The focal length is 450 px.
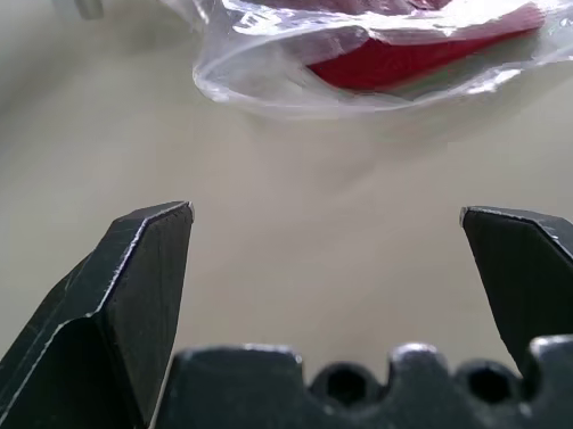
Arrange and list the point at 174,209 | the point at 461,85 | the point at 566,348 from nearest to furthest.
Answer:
the point at 566,348, the point at 174,209, the point at 461,85

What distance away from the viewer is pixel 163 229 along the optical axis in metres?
0.08

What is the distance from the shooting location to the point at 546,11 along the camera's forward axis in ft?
0.78

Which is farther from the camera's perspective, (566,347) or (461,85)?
(461,85)

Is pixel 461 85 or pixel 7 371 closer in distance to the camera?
pixel 7 371

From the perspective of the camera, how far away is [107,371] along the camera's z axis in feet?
0.20

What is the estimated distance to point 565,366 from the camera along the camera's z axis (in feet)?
0.17

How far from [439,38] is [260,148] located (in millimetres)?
109

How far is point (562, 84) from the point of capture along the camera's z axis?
22.0 cm

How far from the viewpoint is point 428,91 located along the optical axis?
0.748ft

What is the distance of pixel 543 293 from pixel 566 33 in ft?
0.74

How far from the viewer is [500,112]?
0.22 m

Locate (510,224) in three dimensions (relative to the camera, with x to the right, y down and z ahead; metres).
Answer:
(0.040, 0.002, 0.080)

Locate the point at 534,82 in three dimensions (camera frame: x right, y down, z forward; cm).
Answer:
(12.7, -6.7, 22.2)

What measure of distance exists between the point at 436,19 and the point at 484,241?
0.583 ft

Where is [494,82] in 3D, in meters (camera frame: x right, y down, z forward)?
(0.107, -0.068, 0.225)

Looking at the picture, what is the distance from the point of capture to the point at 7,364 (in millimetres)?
55

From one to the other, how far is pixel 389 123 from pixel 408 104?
1.6 centimetres

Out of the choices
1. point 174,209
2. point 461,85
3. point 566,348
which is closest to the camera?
point 566,348

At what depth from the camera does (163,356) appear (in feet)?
0.25

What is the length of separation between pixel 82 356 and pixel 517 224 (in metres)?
0.07

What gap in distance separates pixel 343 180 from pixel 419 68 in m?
0.08
